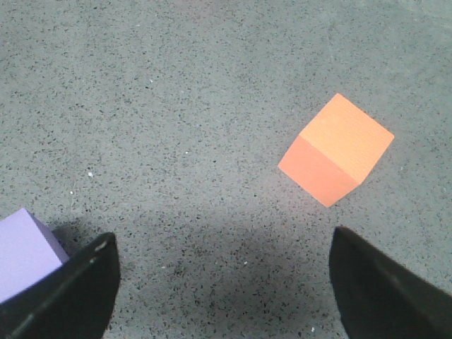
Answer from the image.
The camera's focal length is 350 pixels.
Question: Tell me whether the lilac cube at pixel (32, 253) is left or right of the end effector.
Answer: left

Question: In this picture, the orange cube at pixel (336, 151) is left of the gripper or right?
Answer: right

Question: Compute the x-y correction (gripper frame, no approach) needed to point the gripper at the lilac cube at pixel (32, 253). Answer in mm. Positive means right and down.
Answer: (-117, 53)

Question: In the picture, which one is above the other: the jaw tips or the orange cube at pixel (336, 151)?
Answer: the orange cube at pixel (336, 151)

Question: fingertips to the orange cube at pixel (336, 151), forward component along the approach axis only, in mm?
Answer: 162

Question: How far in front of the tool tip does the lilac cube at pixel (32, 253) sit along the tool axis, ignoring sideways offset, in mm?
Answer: 76

